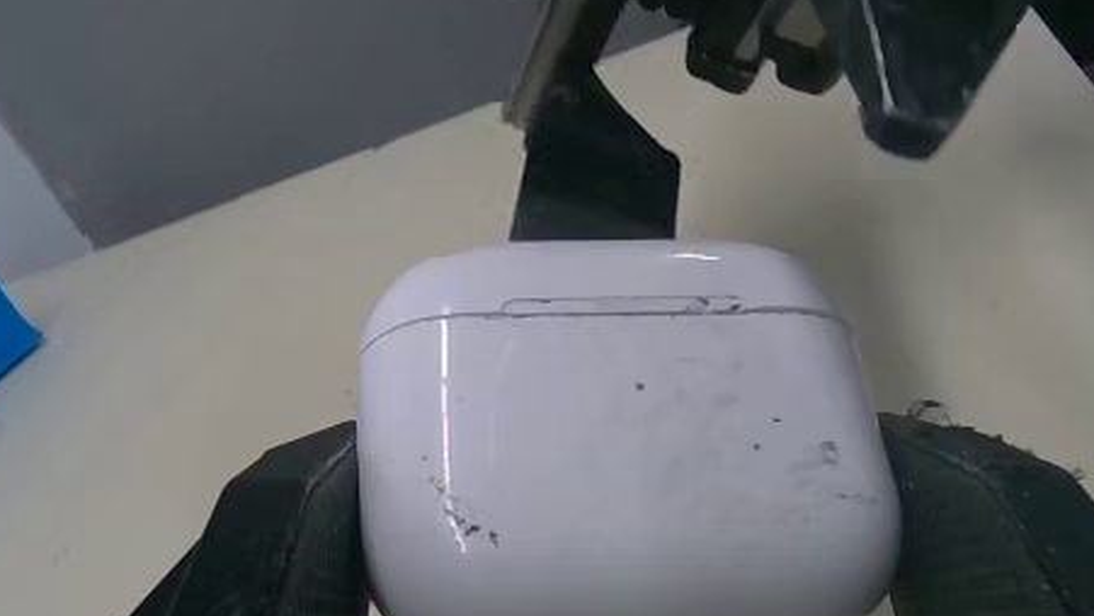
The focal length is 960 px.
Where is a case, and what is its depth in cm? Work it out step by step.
Pixel: (629, 447)
Edge pixels: (359, 472), (879, 433)
Size in the image = sqrt((879 - 359)**2 + (472 - 433)**2) = 521 px
Physical size ~ 4.8 cm
Distance = focal length * physical size / size in the image = 960 * 4.8 / 521 = 8.8 cm
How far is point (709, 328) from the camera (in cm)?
9.1
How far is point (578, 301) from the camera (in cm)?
9.2
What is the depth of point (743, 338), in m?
0.091
